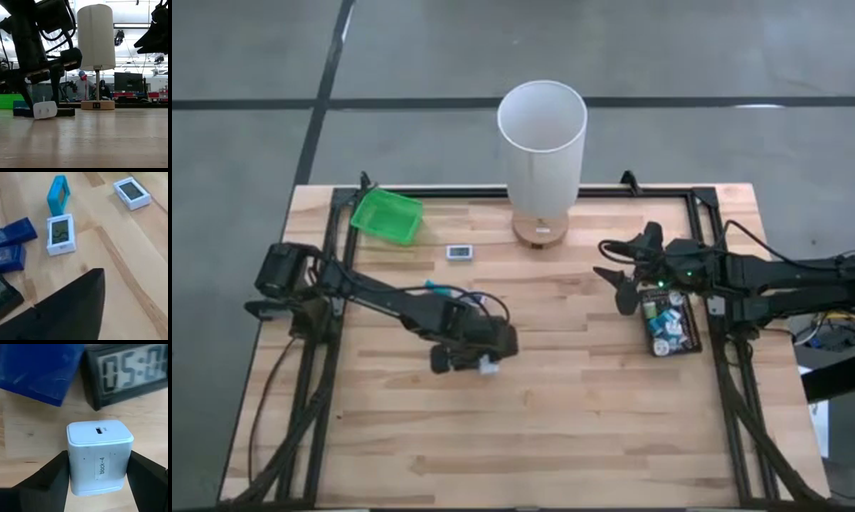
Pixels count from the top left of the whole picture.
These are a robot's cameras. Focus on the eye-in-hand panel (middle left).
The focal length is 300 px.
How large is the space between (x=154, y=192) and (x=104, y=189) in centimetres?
8.5

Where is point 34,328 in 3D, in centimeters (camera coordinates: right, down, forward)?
(-1.0, 1.5, 6.9)

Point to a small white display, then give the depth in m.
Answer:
[133,192], 0.446 m

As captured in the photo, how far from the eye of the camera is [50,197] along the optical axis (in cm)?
44.5

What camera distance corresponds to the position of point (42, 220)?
47.2 cm

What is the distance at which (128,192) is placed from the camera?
44.9 centimetres

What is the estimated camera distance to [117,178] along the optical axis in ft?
1.666

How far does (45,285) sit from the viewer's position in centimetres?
38.1

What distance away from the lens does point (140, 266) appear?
0.364 m

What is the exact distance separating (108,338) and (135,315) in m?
0.036

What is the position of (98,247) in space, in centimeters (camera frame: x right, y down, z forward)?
(2.0, -1.2, 40.4)

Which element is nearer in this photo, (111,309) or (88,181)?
(111,309)

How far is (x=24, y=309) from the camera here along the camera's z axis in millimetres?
363

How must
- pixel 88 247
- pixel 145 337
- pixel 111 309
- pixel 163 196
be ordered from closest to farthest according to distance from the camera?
pixel 145 337
pixel 111 309
pixel 88 247
pixel 163 196

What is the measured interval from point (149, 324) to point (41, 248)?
0.622 ft

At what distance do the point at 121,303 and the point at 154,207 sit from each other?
0.565 ft

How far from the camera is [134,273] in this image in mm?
360

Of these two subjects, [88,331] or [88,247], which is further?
[88,247]
